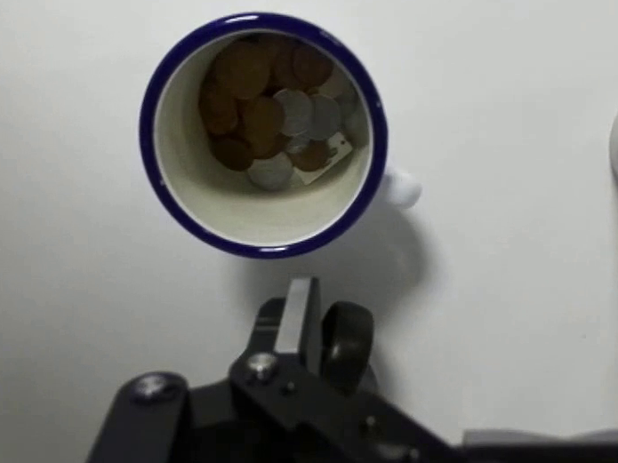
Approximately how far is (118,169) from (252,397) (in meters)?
0.239

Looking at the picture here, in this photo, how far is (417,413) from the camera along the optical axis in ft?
1.203

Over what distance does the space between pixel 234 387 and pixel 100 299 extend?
252 mm

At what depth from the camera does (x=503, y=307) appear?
34.7 centimetres

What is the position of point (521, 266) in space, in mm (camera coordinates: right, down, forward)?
(116, 19, 341)

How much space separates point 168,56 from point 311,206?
0.098 meters

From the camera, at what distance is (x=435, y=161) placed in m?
0.326

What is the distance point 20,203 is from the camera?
1.091 feet

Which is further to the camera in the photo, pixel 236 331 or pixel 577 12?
pixel 236 331

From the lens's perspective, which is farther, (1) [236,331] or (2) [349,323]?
(1) [236,331]

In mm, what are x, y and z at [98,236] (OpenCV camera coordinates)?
(-105, 3, 337)

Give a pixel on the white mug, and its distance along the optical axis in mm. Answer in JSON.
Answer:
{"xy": [248, 216], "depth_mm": 288}

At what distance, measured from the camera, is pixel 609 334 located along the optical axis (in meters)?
0.350

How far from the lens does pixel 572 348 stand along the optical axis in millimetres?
353

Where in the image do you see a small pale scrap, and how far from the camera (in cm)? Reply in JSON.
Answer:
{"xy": [329, 160], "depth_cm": 32.0}

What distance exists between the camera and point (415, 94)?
31.5 centimetres

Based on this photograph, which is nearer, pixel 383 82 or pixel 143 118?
pixel 143 118

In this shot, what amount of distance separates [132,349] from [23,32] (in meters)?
0.166

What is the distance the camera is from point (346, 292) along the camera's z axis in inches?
13.72
